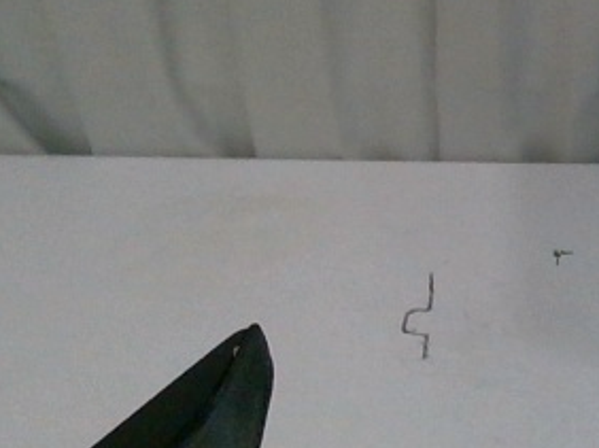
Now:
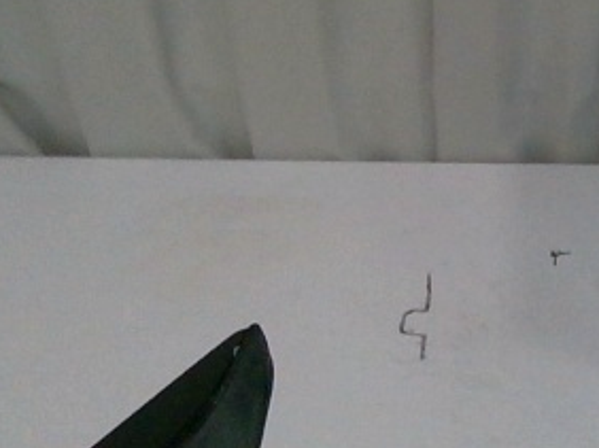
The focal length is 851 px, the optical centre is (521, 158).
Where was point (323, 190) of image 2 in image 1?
[326, 189]
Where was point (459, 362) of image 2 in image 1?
[462, 361]
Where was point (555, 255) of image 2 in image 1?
[558, 255]
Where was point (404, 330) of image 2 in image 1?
[406, 329]
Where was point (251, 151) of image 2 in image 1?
[253, 150]
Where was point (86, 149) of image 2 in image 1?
[88, 148]
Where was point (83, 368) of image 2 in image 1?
[85, 367]
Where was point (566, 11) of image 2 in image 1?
[568, 10]
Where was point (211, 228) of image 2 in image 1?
[213, 227]
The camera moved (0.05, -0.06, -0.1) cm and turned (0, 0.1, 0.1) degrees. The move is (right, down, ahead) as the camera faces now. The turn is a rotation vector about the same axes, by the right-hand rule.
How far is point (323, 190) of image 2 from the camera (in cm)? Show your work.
Same point in image 1: (326, 189)
Lens distortion: small
Corrected for the turn = (326, 189) rotated by (0, -0.1, -0.1) degrees = (324, 189)
Parallax in x = 324 - 323 = 1 px, too small to triangulate
Depth by eye ~ 59.6 cm
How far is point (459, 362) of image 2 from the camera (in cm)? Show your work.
Same point in image 1: (462, 361)
Lens distortion: small
Corrected for the turn = (462, 361) rotated by (0, -0.1, -0.1) degrees = (461, 361)
Parallax in x = 461 - 459 = 2 px, too small to triangulate
Depth by eye ~ 45.8 cm
